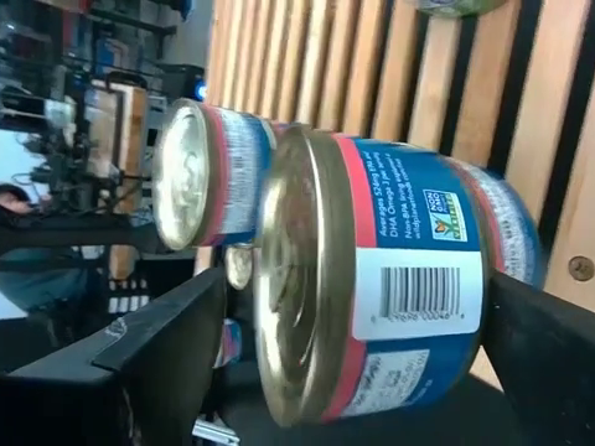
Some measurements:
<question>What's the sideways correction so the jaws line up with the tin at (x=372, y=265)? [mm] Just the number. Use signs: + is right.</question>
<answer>1</answer>
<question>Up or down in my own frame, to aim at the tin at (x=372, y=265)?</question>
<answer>up</answer>
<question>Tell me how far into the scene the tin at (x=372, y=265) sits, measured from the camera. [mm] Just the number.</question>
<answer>90</answer>
